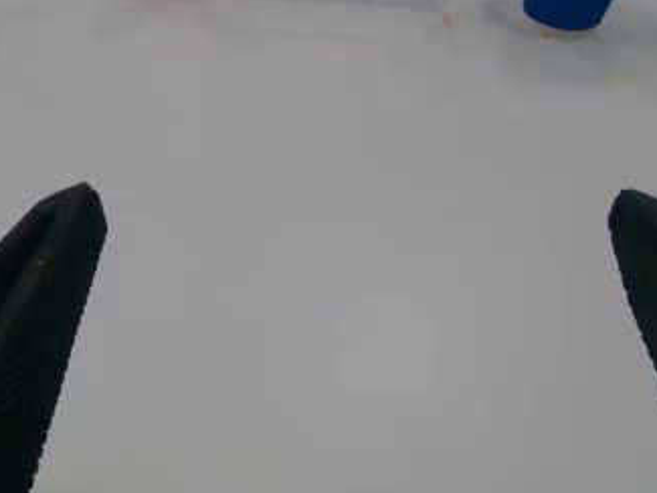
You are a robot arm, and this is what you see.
Guess how far point <203, 366> is from the lens. [millimetres]
Approx. 268 millimetres.
Guess how far point <203, 350> is from the lens. [millimetres]
Approx. 274 millimetres.
Guess how far point <508, 312> is from the lens. [millimetres]
Approx. 303 millimetres.
